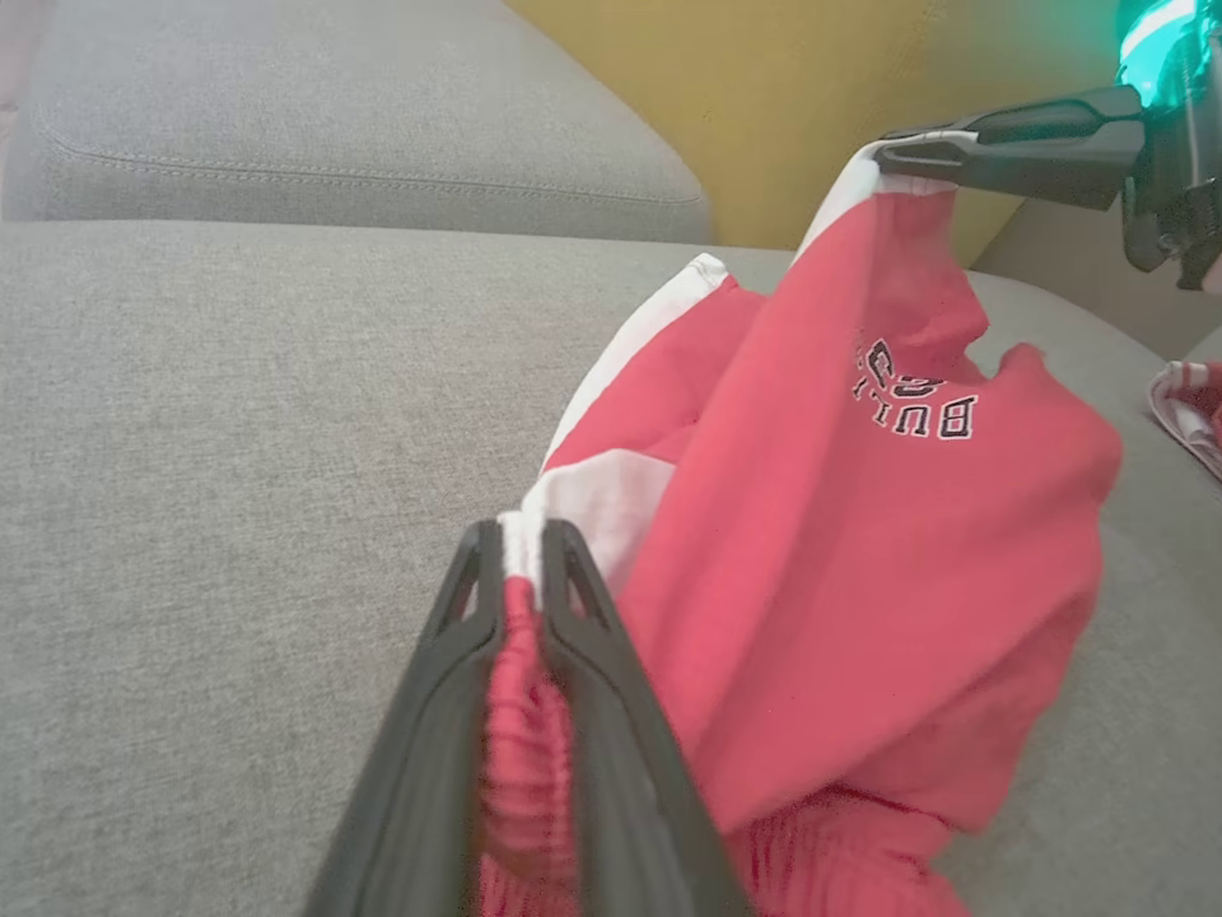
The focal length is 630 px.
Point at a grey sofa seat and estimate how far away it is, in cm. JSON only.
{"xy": [346, 112], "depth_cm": 43.5}
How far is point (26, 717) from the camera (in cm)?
11.8
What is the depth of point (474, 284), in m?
0.274
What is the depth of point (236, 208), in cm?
39.5
